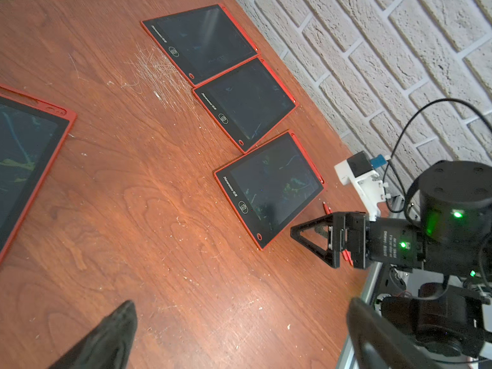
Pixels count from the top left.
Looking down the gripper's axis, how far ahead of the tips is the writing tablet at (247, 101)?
39.6 centimeters.
